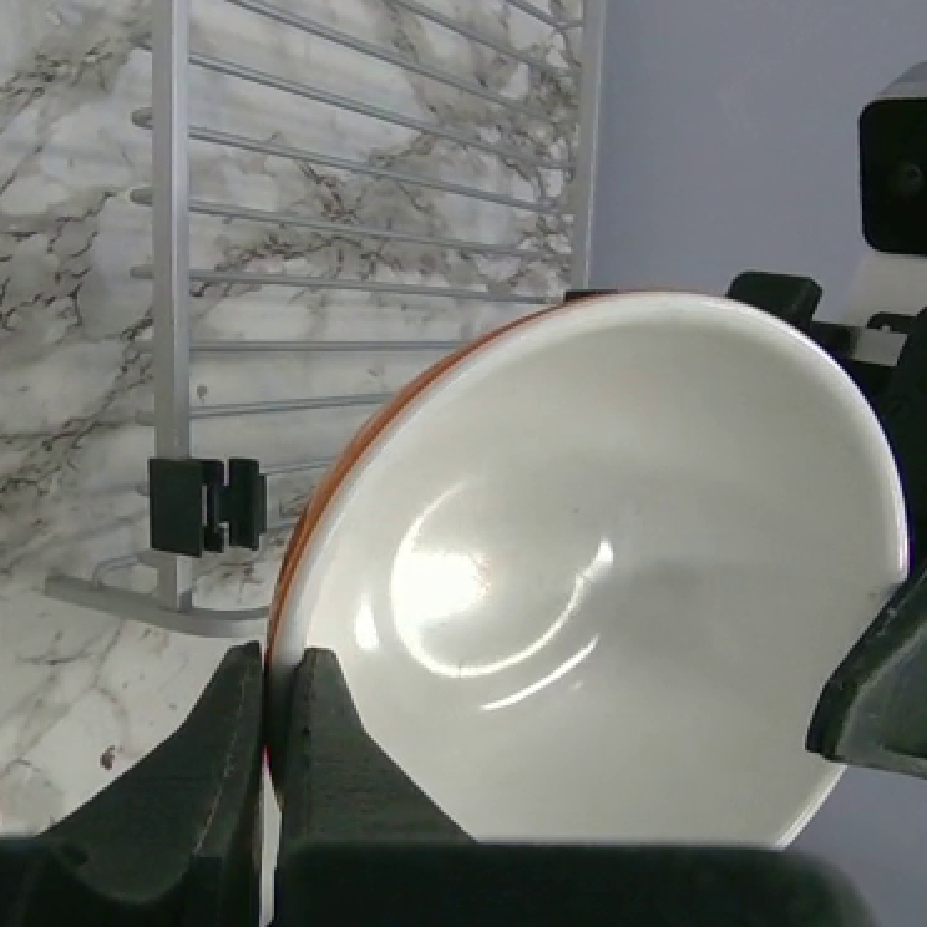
Does the black clip at (208,502) fit in 55 mm of space side to side?
A: Yes B: No
A
What is the distance between the black clip at (208,502) and the white bowl at (589,569), measured point to point?
A: 87 mm B: 148 mm
B
Which would the camera see as farther away: the black clip at (208,502) or the white bowl at (589,569)?
A: the black clip B: the white bowl
A
